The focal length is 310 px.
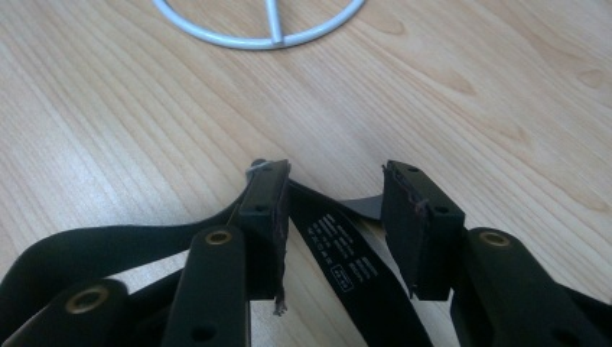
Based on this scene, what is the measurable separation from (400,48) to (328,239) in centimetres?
11.8

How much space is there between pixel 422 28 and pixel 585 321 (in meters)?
0.169

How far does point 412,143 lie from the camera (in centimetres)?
15.7

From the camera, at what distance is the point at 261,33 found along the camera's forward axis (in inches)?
6.77

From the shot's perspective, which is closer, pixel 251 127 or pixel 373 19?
pixel 251 127

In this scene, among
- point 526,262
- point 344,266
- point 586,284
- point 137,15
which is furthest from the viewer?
point 137,15

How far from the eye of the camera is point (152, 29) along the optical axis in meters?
0.170

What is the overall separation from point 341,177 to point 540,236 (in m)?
0.098

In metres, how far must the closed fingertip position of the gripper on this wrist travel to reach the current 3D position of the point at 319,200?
0.015

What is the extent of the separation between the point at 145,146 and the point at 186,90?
3.5 centimetres

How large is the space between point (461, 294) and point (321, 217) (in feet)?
0.203

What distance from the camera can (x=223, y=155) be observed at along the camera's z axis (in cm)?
15.1

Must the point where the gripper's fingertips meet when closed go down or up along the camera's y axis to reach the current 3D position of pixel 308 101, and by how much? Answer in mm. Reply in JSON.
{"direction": "up", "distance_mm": 43}

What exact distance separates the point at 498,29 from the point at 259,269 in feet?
0.635

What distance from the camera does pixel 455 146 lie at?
0.158 m

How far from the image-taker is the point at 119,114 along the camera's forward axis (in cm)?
15.5

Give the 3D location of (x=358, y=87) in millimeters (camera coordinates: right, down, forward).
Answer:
(28, -45, 165)

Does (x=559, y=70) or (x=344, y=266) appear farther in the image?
(x=559, y=70)

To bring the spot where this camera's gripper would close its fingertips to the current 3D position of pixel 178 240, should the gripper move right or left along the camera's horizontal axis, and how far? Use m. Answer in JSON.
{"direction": "left", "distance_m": 0.056}

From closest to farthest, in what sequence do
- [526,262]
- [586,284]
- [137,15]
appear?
[526,262] → [586,284] → [137,15]

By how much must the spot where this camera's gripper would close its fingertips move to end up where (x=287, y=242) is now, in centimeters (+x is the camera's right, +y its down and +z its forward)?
(-1.6, 2.2, 1.8)

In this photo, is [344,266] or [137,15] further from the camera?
[137,15]

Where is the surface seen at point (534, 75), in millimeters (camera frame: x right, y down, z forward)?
(127, -54, 172)

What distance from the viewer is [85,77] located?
0.160 metres

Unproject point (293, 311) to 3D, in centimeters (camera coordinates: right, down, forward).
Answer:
(-0.5, 5.8, 13.1)

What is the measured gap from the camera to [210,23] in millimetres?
173

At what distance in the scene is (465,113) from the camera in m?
0.164
